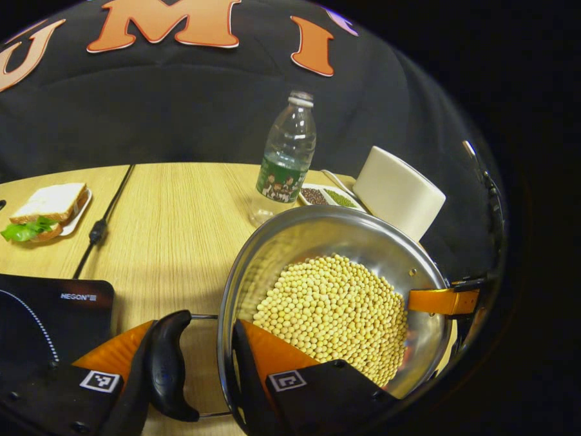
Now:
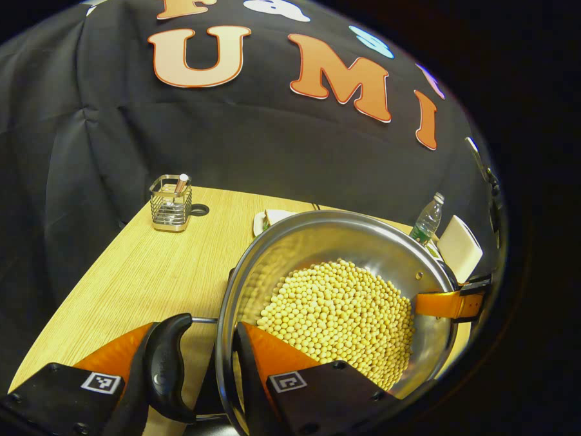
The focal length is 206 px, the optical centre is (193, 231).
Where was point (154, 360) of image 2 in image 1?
on the gripper
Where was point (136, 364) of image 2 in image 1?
on the gripper
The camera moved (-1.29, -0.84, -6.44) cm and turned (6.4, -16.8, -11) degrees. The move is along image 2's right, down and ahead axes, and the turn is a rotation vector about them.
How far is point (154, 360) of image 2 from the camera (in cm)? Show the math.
Same point in image 1: it moves with the camera, so can't triangulate
Estimated depth: about 7.5 cm
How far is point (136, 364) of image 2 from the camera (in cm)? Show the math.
Same point in image 1: it moves with the camera, so can't triangulate
Estimated depth: about 7.1 cm
